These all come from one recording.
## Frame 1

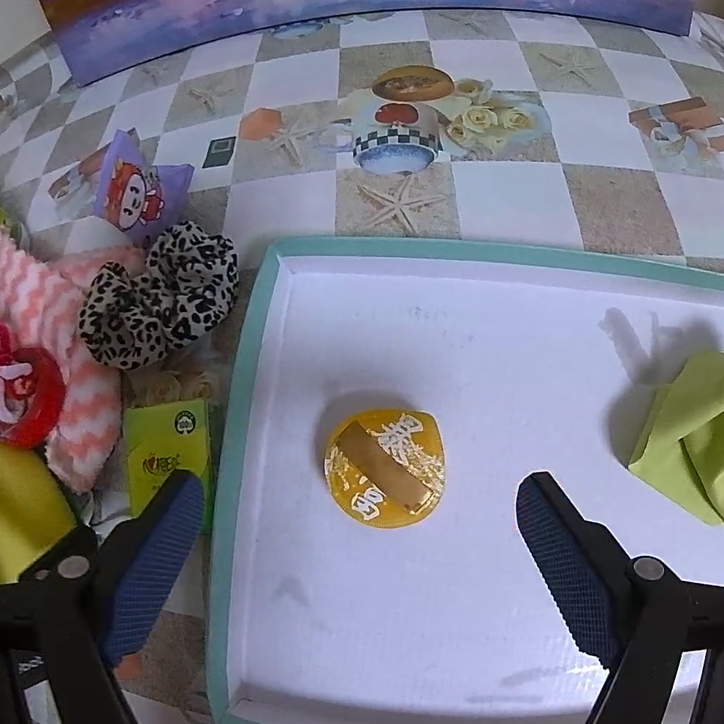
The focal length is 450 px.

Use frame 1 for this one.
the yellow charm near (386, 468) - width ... 4.9 cm
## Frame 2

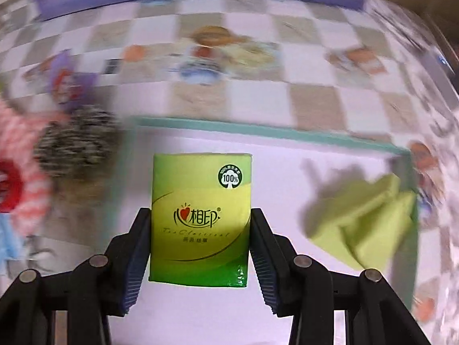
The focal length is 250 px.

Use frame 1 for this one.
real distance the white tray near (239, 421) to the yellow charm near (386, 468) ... 6.5 cm
